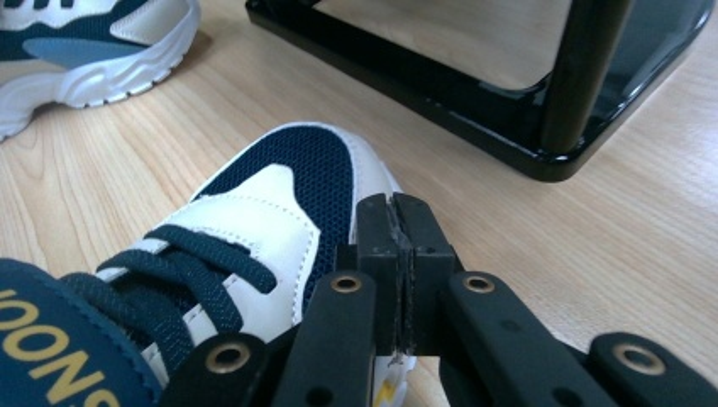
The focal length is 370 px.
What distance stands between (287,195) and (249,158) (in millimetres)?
16

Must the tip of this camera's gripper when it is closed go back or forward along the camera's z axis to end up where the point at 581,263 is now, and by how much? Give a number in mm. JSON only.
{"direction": "forward", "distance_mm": 23}

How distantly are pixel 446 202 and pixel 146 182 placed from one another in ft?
0.541

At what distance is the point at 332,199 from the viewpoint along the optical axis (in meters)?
0.101

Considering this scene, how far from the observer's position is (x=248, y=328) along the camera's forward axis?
73 millimetres

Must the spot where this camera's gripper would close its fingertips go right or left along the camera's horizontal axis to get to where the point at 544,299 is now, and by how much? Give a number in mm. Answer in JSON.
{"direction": "right", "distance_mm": 58}

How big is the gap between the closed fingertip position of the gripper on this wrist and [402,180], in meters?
0.065

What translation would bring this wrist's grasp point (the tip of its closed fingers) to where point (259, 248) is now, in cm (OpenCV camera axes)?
(-3.5, 0.6, -1.4)

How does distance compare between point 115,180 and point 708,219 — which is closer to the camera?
point 708,219

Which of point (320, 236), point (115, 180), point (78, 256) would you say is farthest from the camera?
point (115, 180)

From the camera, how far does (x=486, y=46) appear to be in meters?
0.218

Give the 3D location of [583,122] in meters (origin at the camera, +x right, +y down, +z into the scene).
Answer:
(0.086, -0.030, 0.139)

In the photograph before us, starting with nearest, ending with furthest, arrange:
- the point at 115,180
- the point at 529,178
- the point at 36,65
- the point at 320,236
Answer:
the point at 320,236 < the point at 529,178 < the point at 115,180 < the point at 36,65

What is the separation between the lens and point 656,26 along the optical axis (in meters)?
0.182

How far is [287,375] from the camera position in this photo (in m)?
0.049

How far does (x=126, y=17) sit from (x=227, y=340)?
0.268m

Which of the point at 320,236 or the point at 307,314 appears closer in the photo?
the point at 307,314

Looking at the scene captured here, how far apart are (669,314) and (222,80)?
10.45 inches

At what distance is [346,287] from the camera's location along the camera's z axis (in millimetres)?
69

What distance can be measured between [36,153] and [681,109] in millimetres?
371

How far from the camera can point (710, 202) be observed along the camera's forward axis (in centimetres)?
13.9

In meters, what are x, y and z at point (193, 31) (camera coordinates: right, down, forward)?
(-0.119, -0.124, 0.265)

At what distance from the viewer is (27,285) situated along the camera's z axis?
0.068m

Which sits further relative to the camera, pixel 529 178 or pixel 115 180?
pixel 115 180

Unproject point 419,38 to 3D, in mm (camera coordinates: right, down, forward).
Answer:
(39, -106, 237)

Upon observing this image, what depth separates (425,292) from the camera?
7.5cm

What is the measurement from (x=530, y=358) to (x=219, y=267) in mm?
74
